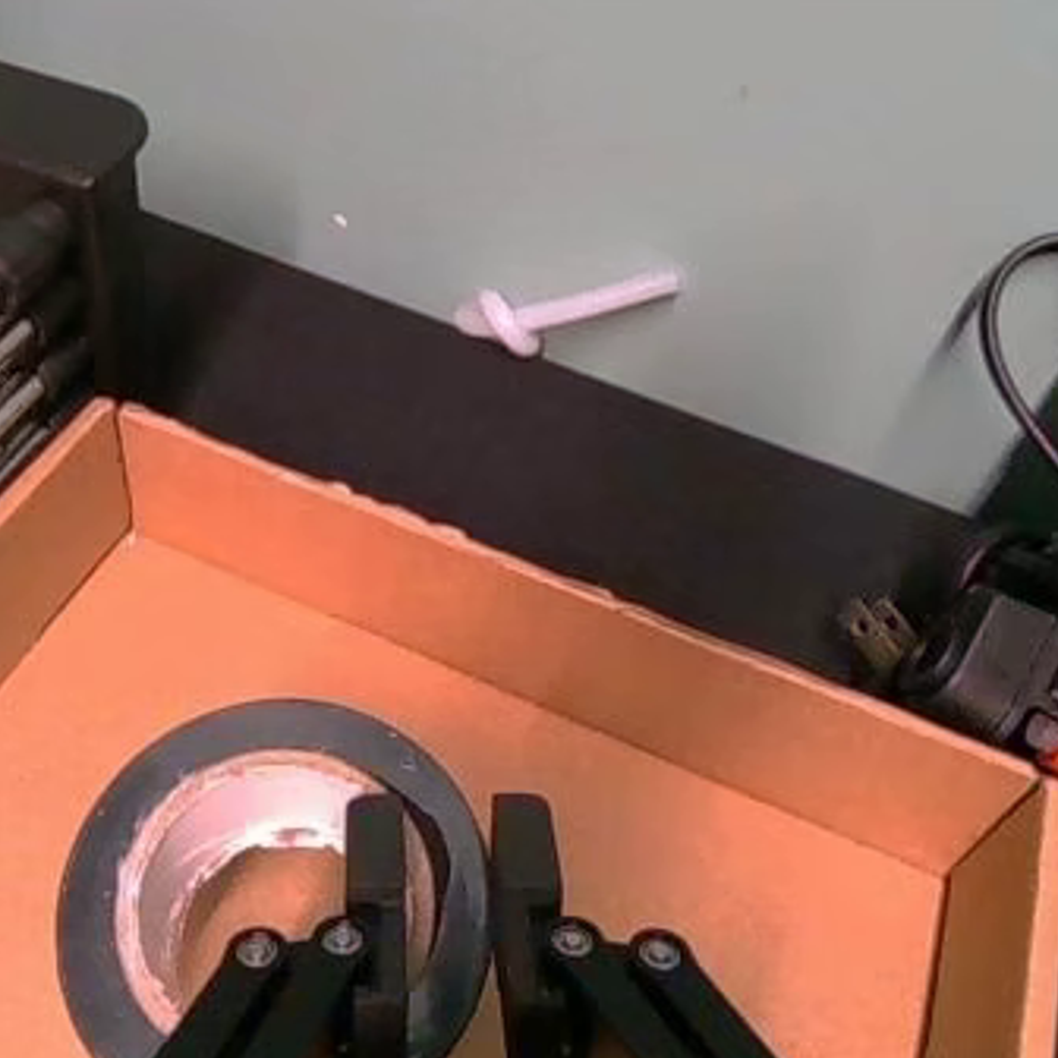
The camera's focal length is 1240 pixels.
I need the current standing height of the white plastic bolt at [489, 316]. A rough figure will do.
about 3 cm
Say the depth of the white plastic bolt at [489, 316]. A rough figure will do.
about 34 cm
